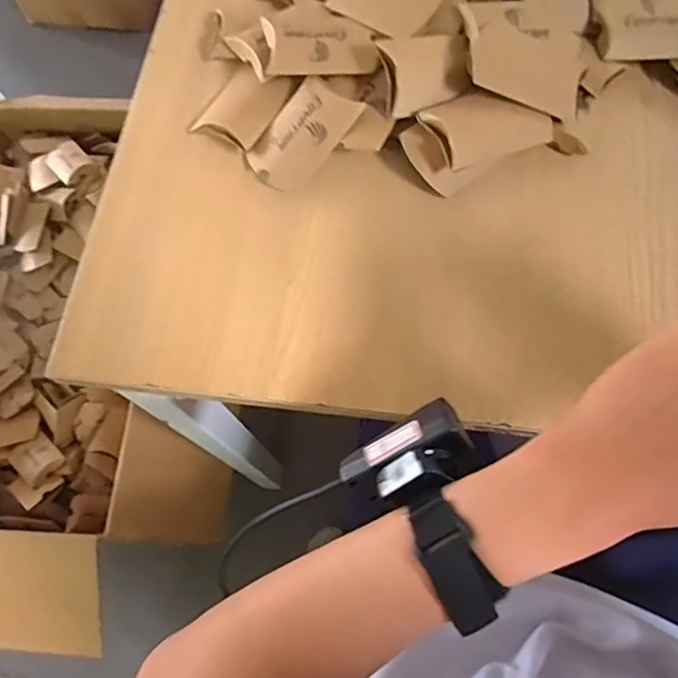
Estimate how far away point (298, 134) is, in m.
0.424
